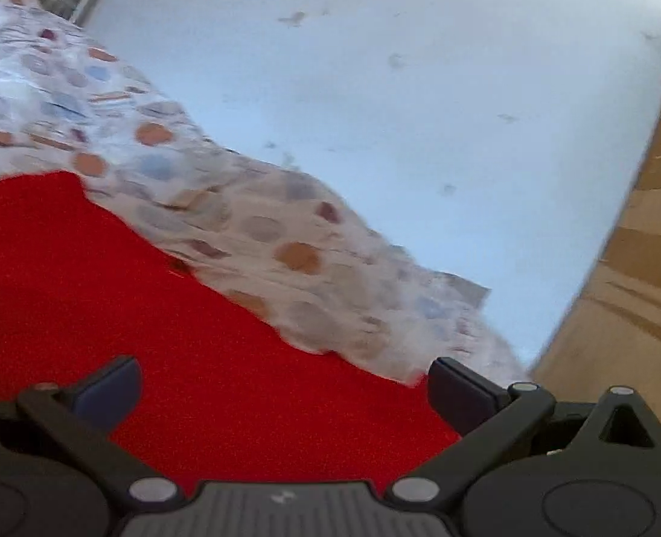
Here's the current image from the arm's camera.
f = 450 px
Operator: How far is the spot at pixel column 634, row 90 from where the picture was taken? Give it in m.
Robot: approximately 1.3 m
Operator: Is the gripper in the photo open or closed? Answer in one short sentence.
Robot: The gripper is open.
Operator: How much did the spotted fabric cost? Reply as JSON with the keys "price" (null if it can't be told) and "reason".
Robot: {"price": null, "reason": "The photo doesn't show what the fabric cost."}
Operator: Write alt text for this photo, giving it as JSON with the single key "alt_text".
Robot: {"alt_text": "View past a dark gripper of bright red fabric beside a pale cloth patterned with colored spots, with a scuffed light surface behind."}
Operator: What's the depth of the spot at pixel column 536, row 364 in this frame? Give it in m.
Robot: approximately 1.4 m
Operator: Give me the range from the camera to the white wall at column 371, row 44. Give it in m.
Robot: approximately 1.4 m
Operator: closer one? the spot at pixel column 188, row 80 / the spot at pixel column 411, row 338
Robot: the spot at pixel column 411, row 338
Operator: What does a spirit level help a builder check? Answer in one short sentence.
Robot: It helps check whether a surface is level or plumb.
